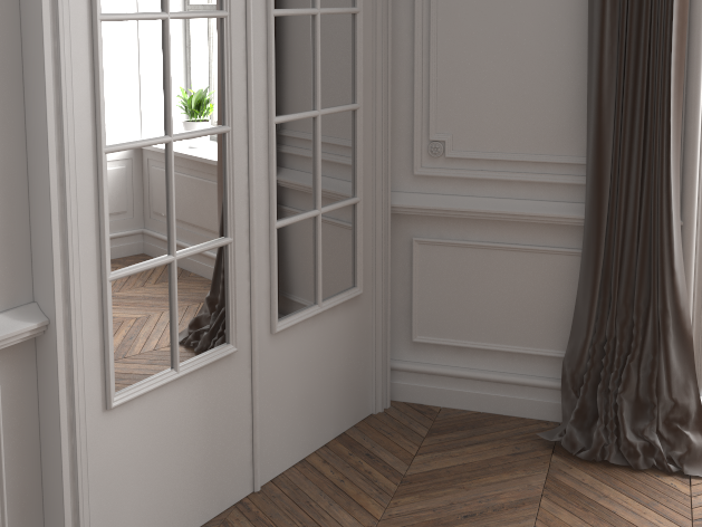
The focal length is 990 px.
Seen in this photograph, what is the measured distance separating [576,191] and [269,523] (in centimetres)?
154

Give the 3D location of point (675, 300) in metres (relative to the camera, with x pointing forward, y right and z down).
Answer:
(3.44, 1.11, 0.12)

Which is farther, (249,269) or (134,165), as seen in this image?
(249,269)

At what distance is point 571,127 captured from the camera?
137 inches

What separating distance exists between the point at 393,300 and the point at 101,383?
4.94 ft

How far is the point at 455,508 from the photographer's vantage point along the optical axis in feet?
10.3

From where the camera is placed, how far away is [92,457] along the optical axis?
2620 mm

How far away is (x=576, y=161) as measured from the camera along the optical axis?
350 centimetres

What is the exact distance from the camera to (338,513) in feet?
10.2

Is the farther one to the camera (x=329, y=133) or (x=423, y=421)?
(x=423, y=421)

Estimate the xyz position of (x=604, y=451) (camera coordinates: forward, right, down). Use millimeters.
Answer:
(3433, 847, 620)

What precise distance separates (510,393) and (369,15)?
150 centimetres

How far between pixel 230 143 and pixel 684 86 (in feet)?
5.13

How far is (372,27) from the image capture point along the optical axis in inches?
135

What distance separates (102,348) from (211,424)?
548mm

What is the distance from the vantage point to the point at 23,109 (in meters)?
2.31

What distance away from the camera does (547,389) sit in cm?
373

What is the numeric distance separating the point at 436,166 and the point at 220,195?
1.07m

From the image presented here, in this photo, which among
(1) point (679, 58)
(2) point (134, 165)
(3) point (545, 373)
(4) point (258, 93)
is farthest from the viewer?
(3) point (545, 373)

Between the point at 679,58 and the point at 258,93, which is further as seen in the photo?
the point at 679,58

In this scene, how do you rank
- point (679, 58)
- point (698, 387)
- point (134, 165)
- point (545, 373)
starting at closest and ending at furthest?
point (134, 165) < point (679, 58) < point (698, 387) < point (545, 373)

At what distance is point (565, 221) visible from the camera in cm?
354

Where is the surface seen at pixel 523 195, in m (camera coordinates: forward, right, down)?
(3.60, 0.63, -0.25)
